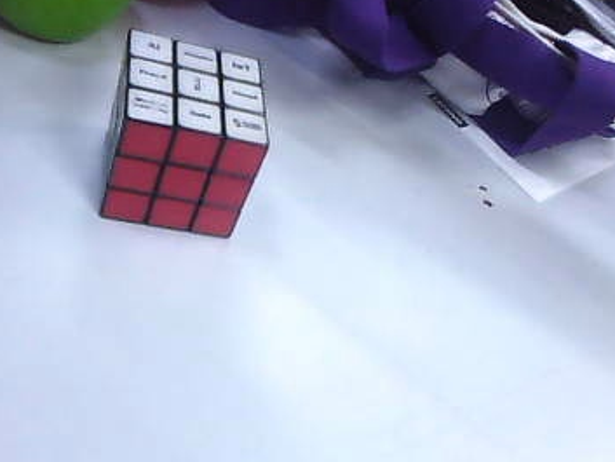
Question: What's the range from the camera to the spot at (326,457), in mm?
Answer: Depth: 290 millimeters.

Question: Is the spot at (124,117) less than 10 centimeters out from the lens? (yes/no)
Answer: No.

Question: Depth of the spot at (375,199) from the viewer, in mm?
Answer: Estimated at 398 millimeters.

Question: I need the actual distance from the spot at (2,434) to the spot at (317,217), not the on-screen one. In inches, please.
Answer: About 6.9 inches, straight-line.

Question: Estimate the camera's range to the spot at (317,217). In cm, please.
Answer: Estimated at 37.4 centimeters.

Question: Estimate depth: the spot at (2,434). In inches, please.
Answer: It's roughly 9.9 inches from the lens.

